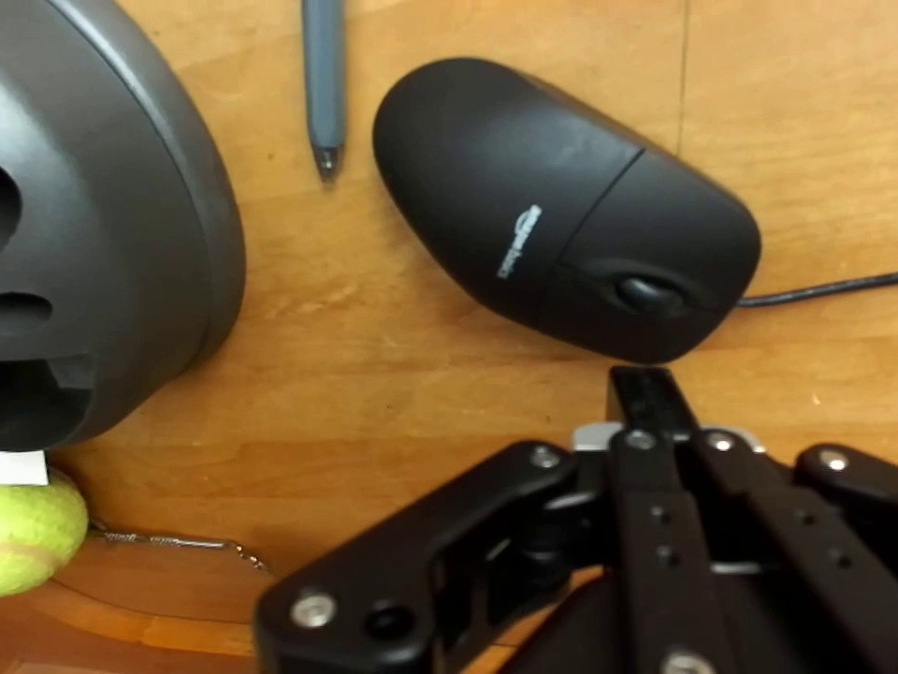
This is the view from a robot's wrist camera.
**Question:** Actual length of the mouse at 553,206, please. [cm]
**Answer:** ~10.4 centimetres.

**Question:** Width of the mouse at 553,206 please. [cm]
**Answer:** ~5.7 centimetres.

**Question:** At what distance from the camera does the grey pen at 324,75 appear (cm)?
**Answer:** ~18.1 centimetres.

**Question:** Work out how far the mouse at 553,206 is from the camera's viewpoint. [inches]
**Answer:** ~6.4 inches.

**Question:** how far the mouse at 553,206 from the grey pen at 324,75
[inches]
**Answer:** ~2.9 inches.

